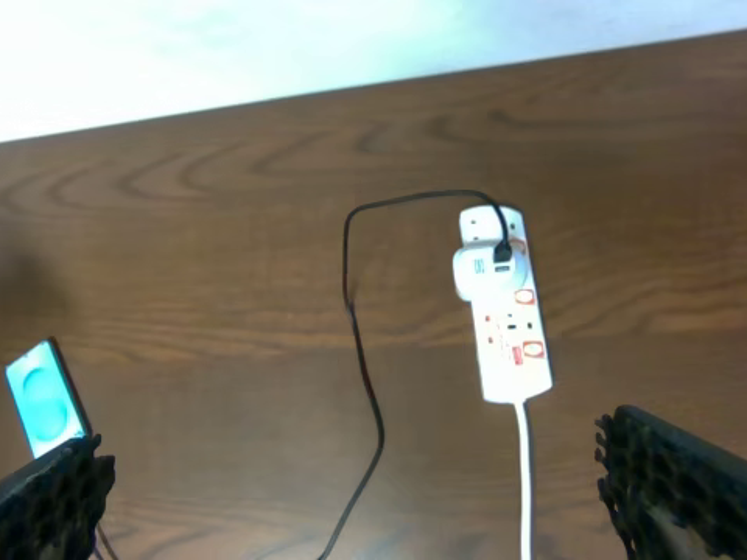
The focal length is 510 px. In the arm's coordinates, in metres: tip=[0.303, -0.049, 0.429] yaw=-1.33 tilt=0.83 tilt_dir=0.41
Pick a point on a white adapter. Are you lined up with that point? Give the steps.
White adapter: at (495, 285)
Going straight down, the gripper lands at: (418, 479)
Error right in the picture ≈ 0.086 m
Error up in the picture ≈ 0.175 m
Picture right, in the arm's axes = (cos(yaw), sin(yaw)) = (cos(-1.33), sin(-1.33)) = (0.238, -0.971)
Picture up, in the arm's axes = (-sin(yaw), cos(yaw)) = (0.971, 0.238)
Move = error right * picture right + error up * picture up = 0.086 * (0.238, -0.971) + 0.175 * (0.971, 0.238) = (0.190, -0.042) m
Target = tip + move = (0.303, -0.049) + (0.190, -0.042) = (0.493, -0.091) m
Length of the move = sqrt(0.190^2 + (-0.042)^2) = 0.195 m
Lined up (within 0.02 m)? 0.195 >= 0.02, so no
